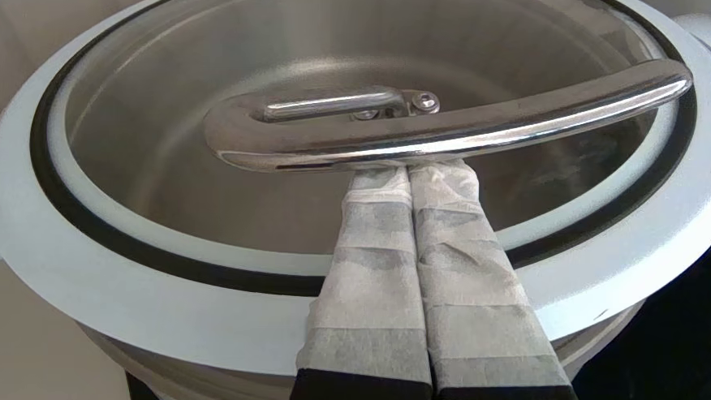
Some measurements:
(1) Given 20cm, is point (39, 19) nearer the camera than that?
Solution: No.
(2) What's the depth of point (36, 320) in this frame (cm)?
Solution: 34.6cm.
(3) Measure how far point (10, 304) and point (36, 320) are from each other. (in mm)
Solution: 28mm.
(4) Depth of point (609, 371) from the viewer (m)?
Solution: 0.315m.
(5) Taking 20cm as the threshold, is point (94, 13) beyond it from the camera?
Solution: Yes.
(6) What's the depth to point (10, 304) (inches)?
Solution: 14.0in.
